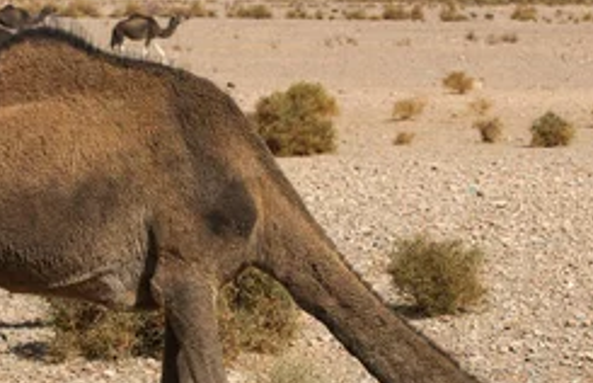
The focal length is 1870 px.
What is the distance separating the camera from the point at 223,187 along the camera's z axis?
26.9 ft

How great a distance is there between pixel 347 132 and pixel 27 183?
21.2 metres

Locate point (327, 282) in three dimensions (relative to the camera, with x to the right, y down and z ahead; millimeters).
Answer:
(139, 402, 8324)

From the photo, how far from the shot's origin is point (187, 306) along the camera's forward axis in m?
8.10

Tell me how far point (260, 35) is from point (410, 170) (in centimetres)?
3596

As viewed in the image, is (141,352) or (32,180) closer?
(32,180)

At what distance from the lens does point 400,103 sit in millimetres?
31656

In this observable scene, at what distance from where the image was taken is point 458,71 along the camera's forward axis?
39532 millimetres

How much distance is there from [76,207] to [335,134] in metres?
19.3

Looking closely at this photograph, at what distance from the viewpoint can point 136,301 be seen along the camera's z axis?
8328 millimetres

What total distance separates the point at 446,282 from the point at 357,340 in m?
6.57

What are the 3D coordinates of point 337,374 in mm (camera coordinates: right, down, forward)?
(288, 1283, 13173)

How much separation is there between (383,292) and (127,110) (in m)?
7.49

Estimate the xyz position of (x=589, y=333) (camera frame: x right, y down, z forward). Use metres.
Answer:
(2.17, 1.05, 14.09)

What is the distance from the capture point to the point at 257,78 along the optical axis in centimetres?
4021

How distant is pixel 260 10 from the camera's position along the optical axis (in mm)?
74232

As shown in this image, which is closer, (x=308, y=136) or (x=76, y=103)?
(x=76, y=103)

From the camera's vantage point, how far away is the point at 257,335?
1353cm

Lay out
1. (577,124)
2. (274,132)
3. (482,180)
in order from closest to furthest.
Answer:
(482,180) < (274,132) < (577,124)

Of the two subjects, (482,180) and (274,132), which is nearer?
(482,180)

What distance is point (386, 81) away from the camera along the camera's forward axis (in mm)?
39665

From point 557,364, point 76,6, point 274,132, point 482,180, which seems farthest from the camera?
point 76,6

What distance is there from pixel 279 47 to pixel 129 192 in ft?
143
